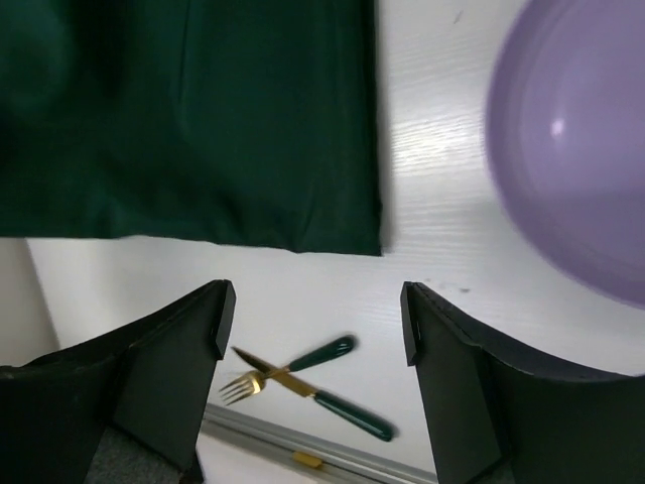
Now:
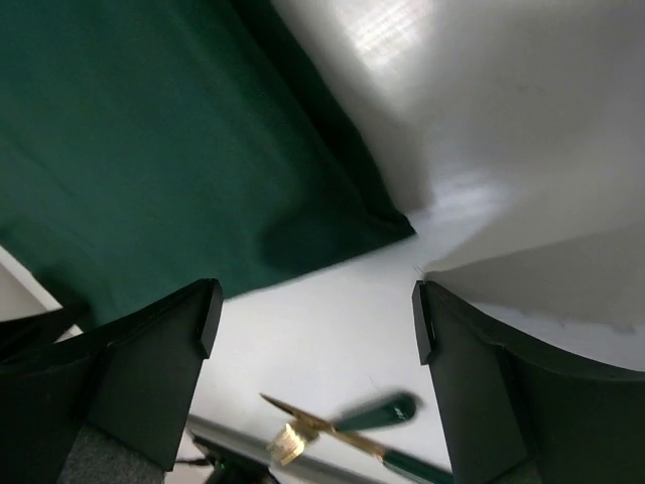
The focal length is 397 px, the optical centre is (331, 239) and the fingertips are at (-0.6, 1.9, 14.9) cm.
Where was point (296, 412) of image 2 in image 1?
[256, 364]
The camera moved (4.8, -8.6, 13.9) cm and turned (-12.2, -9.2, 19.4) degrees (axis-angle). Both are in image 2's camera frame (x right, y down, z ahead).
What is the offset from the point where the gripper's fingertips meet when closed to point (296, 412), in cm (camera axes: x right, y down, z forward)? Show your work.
In image 1: (256, 364)
Lens distortion: small
Without the rotation = (256, 364) rotated by (12.2, 9.2, -19.4) degrees = (351, 282)
Parallax in y = 282 - 412 = -130 px
Pixels from centre = 282 - 239 = 43 px
Depth = (focal length · move down - pixels from centre · move ahead) / parallax = (397 · (-8.6) - 43 · 13.9) / (-130) = (-3414.2 - 597.7) / (-130) = -4011.9 / (-130) = 30.9 cm
Right of the camera ≈ -2.7 cm
Down from the camera ≈ 13.6 cm
Offset = (right, down, depth) - fingertips = (-2.7, 13.6, 30.9) - (-0.6, 1.9, 14.9) = (-2.1, 11.7, 16.0) cm
Is that point where the fingertips would close? no
